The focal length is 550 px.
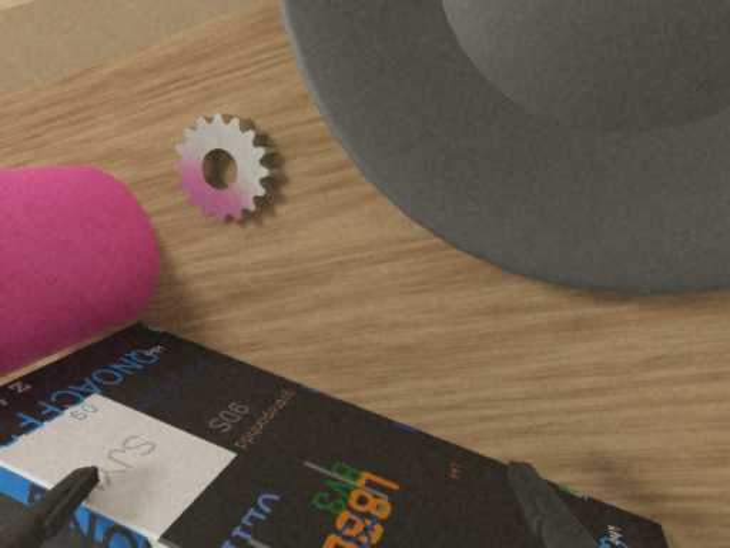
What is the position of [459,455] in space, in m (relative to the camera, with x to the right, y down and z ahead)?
(0.033, 0.063, 0.189)

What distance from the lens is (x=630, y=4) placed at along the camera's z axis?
0.482ft

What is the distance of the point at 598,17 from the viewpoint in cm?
15.0

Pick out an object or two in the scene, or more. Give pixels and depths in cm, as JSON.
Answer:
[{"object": "gear", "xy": [207, 167], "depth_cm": 19.2}]

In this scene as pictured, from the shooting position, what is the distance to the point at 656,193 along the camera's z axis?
14.9 cm

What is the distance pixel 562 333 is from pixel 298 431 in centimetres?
9.2

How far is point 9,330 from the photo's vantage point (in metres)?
0.156

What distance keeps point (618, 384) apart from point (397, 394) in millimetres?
74

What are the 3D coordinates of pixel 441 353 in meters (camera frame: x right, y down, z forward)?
(0.027, 0.028, 0.190)

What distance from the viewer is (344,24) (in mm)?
157

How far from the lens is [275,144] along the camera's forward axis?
0.623 ft

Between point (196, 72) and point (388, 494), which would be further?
point (196, 72)

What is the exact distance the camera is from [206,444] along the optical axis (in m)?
0.163

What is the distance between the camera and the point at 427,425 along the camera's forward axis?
0.650 ft

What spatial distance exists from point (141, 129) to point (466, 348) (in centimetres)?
14.4

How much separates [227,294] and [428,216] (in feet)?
0.303

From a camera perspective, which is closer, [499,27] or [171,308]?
[499,27]

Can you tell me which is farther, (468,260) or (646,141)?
(468,260)
